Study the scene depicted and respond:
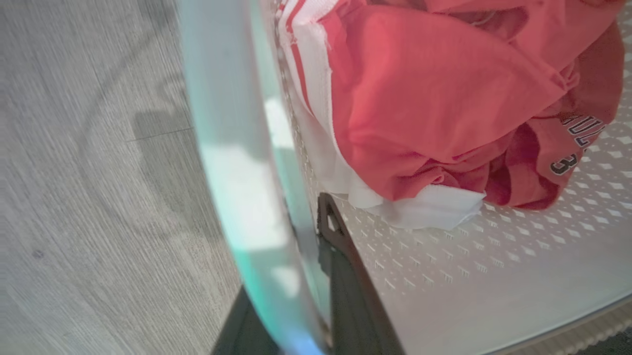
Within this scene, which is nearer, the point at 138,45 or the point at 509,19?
the point at 509,19

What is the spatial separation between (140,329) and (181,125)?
0.243 meters

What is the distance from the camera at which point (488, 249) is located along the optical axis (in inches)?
6.07

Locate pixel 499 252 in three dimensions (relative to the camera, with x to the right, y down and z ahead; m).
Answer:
(0.118, 0.052, 0.151)

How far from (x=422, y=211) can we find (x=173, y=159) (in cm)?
20.2

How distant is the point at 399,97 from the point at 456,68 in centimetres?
3.4

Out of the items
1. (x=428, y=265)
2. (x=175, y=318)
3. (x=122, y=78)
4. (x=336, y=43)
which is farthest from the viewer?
(x=175, y=318)

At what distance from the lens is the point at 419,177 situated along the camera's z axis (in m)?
0.159

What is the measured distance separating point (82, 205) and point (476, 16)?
0.321m

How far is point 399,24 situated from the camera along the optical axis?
0.386 ft

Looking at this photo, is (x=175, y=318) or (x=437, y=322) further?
(x=175, y=318)

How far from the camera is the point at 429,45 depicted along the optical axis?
0.398 ft

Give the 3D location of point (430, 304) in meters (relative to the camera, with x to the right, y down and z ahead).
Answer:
(0.063, 0.073, 0.130)

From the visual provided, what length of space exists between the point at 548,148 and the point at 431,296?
130 millimetres

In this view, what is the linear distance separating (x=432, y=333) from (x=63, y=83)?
0.955 ft

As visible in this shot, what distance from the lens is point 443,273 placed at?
5.73 inches

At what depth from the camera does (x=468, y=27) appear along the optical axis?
4.68 inches

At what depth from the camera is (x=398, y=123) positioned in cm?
13.6

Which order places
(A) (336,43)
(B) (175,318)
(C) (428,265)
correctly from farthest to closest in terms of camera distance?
(B) (175,318) > (C) (428,265) > (A) (336,43)

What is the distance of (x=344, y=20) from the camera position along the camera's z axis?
116mm

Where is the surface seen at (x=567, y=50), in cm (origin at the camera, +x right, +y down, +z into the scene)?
(14.1, -6.8, 12.6)

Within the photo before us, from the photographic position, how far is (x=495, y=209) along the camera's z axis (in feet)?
0.576

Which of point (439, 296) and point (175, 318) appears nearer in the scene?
point (439, 296)
